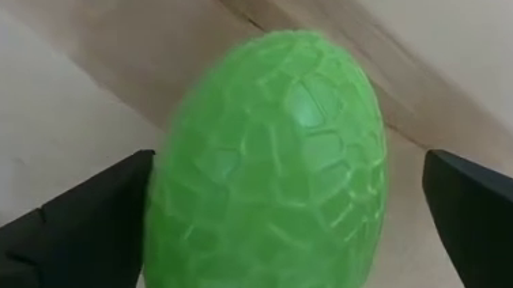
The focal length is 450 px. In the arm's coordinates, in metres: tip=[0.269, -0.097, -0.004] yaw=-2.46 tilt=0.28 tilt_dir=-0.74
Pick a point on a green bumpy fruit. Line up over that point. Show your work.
Green bumpy fruit: at (266, 212)
Where the gripper would land: (306, 170)
Offset right in the picture ≈ -0.009 m
Offset up in the picture ≈ 0.001 m
Picture right, in the arm's axes = (cos(yaw), sin(yaw)) = (cos(-2.46), sin(-2.46)) = (-0.777, -0.630)
Picture up, in the arm's axes = (-sin(yaw), cos(yaw)) = (0.630, -0.777)
Move = offset right × picture right + offset up × picture up = -0.009 × (-0.777, -0.630) + 0.001 × (0.630, -0.777) = (0.008, 0.005) m
New position = tip + move = (0.269, -0.097) + (0.008, 0.005) = (0.277, -0.092) m
Length of the move = √(0.008² + 0.005²) = 0.009 m
Lined up already (within 0.02 m)? 0.009 < 0.02, so yes
